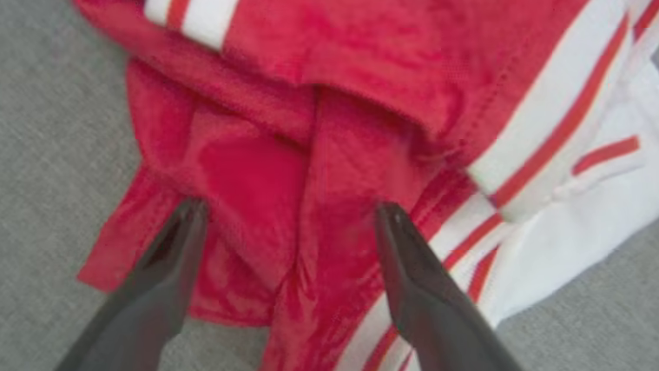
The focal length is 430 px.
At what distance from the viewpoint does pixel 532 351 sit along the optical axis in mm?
145

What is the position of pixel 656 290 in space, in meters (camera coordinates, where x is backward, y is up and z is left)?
(-0.158, -0.036, -0.111)

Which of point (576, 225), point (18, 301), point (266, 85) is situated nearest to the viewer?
point (266, 85)

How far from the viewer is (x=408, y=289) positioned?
0.084 meters

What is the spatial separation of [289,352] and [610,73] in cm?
10.0

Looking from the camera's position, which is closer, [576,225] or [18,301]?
[18,301]

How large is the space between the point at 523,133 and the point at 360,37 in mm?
39

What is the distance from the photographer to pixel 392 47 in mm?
90

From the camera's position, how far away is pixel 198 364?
126 millimetres

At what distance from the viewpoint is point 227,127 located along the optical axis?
0.108m

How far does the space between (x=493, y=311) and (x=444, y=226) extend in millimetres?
31

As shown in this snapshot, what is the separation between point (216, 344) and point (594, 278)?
126mm

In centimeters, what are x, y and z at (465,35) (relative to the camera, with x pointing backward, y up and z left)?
(-9.0, 3.1, -2.8)

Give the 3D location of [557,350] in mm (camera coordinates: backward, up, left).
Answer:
(-147, -53, -73)

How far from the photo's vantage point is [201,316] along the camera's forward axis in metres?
0.119

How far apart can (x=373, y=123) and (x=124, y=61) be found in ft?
0.276

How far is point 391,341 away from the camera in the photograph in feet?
0.386

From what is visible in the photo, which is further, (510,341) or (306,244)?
(510,341)

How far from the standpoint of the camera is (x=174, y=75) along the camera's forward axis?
0.098 m

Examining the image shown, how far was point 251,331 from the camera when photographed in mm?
129

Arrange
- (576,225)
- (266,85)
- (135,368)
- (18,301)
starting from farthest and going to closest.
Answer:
(576,225), (18,301), (266,85), (135,368)

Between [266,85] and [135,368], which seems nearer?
[135,368]

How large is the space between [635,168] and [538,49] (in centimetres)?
7.6
